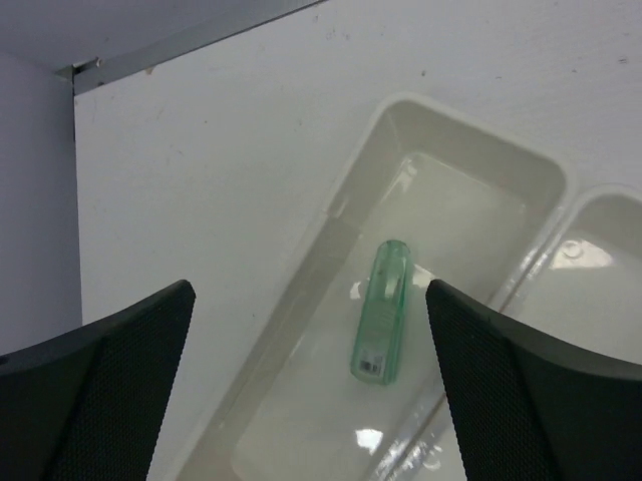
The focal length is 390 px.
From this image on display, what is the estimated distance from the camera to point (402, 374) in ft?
0.764

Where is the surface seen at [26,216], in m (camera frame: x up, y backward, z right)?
(0.024, -0.346, -0.269)

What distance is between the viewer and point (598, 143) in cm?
20.9

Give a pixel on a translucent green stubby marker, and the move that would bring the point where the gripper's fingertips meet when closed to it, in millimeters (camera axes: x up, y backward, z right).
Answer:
(381,323), offset (-22, -81, 40)

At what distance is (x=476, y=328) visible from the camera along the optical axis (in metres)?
0.104

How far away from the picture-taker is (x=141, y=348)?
4.32 inches

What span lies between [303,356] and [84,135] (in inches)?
11.18

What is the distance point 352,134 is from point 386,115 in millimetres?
66

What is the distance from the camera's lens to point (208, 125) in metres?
0.303

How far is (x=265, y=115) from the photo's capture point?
0.285 m

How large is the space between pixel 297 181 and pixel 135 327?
180mm

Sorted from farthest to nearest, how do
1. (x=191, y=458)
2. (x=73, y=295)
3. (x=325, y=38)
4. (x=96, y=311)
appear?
(x=73, y=295), (x=96, y=311), (x=325, y=38), (x=191, y=458)

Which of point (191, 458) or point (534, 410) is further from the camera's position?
point (191, 458)

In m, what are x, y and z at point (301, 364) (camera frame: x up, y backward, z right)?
(-0.079, -0.256, -0.017)

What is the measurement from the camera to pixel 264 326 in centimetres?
20.4

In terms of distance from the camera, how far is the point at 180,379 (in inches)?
11.57

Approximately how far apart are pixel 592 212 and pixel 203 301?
24.8 cm

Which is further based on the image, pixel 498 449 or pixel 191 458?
pixel 191 458
